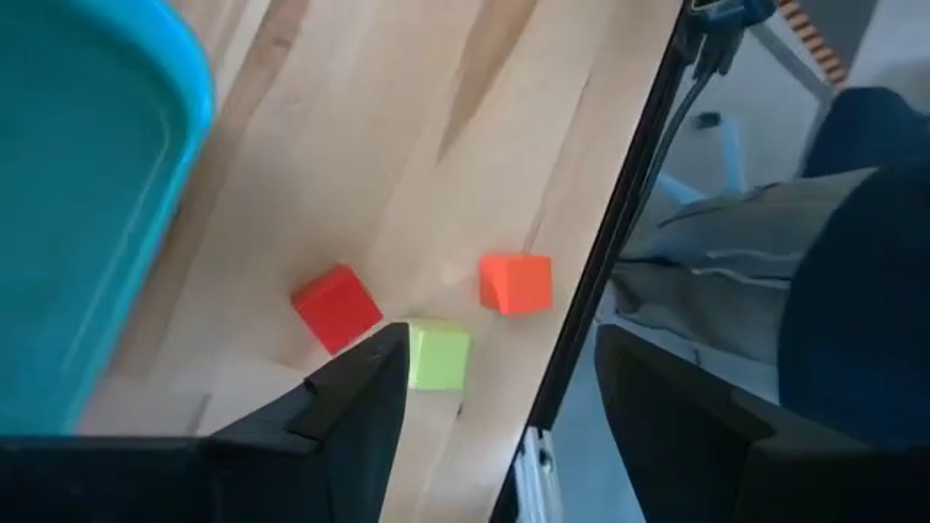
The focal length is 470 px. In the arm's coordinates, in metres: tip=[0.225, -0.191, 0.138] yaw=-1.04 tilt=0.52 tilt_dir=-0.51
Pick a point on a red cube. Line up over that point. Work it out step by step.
Red cube: at (337, 307)
Spot straight below the gripper: (359, 277)
Error right in the picture ≈ -0.016 m
Error up in the picture ≈ -0.010 m
Picture right, in the arm's axes = (cos(yaw), sin(yaw)) = (cos(-1.04), sin(-1.04)) = (0.506, -0.862)
Picture up, in the arm's axes = (-sin(yaw), cos(yaw)) = (0.862, 0.506)
Move = error right · picture right + error up · picture up = -0.016 · (0.506, -0.862) + (-0.010) · (0.862, 0.506) = (-0.017, 0.009) m
Target = tip + move = (0.225, -0.191) + (-0.017, 0.009) = (0.208, -0.182) m
Distance to move = √((-0.017)² + 0.009²) = 0.019 m
Lined up before moving (within 0.02 m)? 0.019 < 0.02, so yes
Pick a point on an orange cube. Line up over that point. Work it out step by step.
Orange cube: at (518, 284)
Spot straight below the gripper: (359, 277)
Error right in the picture ≈ 0.080 m
Error up in the picture ≈ -0.005 m
Picture right, in the arm's axes = (cos(yaw), sin(yaw)) = (cos(-1.04), sin(-1.04)) = (0.506, -0.862)
Picture up, in the arm's axes = (-sin(yaw), cos(yaw)) = (0.862, 0.506)
Move = error right · picture right + error up · picture up = 0.080 · (0.506, -0.862) + (-0.005) · (0.862, 0.506) = (0.036, -0.071) m
Target = tip + move = (0.225, -0.191) + (0.036, -0.071) = (0.261, -0.262) m
Distance to move = √(0.036² + (-0.071)²) = 0.080 m
Lined up before moving (within 0.02 m)? 0.080 ≥ 0.02, so no
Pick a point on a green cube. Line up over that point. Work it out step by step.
Green cube: at (438, 356)
Spot straight below the gripper: (359, 277)
Error right in the picture ≈ 0.032 m
Error up in the picture ≈ -0.038 m
Picture right, in the arm's axes = (cos(yaw), sin(yaw)) = (cos(-1.04), sin(-1.04)) = (0.506, -0.862)
Picture up, in the arm's axes = (-sin(yaw), cos(yaw)) = (0.862, 0.506)
Move = error right · picture right + error up · picture up = 0.032 · (0.506, -0.862) + (-0.038) · (0.862, 0.506) = (-0.017, -0.047) m
Target = tip + move = (0.225, -0.191) + (-0.017, -0.047) = (0.208, -0.238) m
Distance to move = √((-0.017)² + (-0.047)²) = 0.050 m
Lined up before moving (within 0.02 m)? 0.050 ≥ 0.02, so no
